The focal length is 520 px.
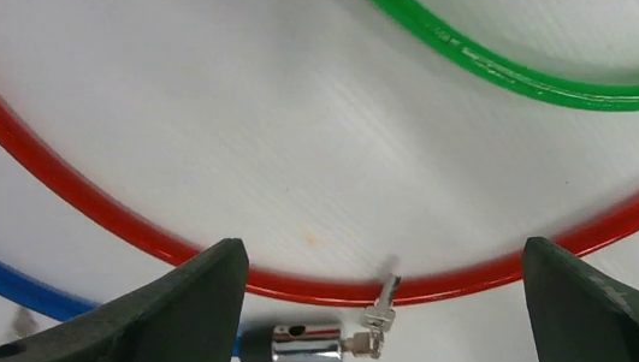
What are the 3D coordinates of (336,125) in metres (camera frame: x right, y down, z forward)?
(0.009, -0.027, 0.259)

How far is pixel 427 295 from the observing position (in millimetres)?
296

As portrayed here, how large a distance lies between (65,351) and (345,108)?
19.3 centimetres

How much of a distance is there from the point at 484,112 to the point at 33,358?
218 mm

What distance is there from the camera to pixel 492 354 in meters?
0.323

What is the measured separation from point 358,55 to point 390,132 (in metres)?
0.042

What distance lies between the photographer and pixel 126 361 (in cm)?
8.6

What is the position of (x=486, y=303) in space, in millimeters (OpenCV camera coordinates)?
(101, 74, 304)

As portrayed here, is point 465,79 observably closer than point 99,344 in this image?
No

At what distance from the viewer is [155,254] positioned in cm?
30.1

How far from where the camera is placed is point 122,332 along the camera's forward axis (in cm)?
8.6

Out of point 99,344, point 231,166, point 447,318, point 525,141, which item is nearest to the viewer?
point 99,344

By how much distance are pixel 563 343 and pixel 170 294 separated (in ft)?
0.268

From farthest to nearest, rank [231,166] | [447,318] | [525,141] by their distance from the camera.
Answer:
[447,318] > [231,166] > [525,141]

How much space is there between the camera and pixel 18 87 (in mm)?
267

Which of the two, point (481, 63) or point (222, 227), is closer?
point (481, 63)

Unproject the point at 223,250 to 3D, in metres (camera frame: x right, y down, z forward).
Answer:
(-0.024, 0.018, 0.136)

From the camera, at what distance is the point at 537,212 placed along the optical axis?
271 millimetres

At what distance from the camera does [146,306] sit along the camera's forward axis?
0.099m

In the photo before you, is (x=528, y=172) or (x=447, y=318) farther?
(x=447, y=318)

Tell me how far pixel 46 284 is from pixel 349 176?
192 millimetres

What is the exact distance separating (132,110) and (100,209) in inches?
2.40

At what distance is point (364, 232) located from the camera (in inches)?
11.32
